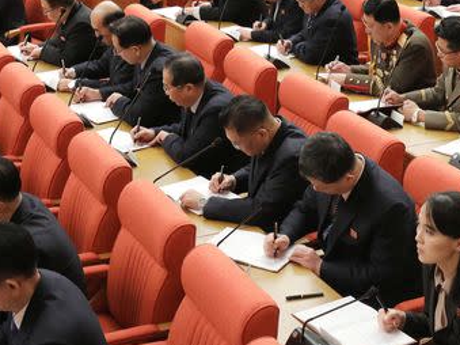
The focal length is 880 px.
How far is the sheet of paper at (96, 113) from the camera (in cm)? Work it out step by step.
Endpoints: (70, 106), (117, 118)
Actual span ~ 21.9 cm
Span in pixels = sqrt((117 - 70)**2 + (118 - 106)**2) = 49 px
Depth = focal length * actual span / span in pixels = 880 * 21.9 / 49 = 393.3 cm
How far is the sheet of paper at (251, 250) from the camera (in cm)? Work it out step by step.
Endpoints: (212, 238), (289, 260)
Actual span ~ 25.2 cm
Span in pixels = sqrt((289 - 212)**2 + (260 - 238)**2) = 80 px
Depth = focal length * actual span / span in pixels = 880 * 25.2 / 80 = 277.2 cm
